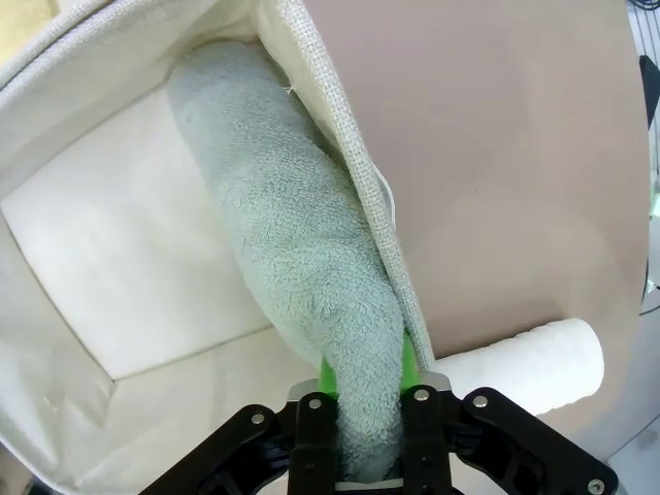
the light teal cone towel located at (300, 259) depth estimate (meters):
0.133
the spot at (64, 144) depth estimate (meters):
0.205
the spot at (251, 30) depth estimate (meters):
0.181
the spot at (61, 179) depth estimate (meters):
0.225
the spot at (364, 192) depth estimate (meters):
0.117
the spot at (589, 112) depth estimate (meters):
0.253
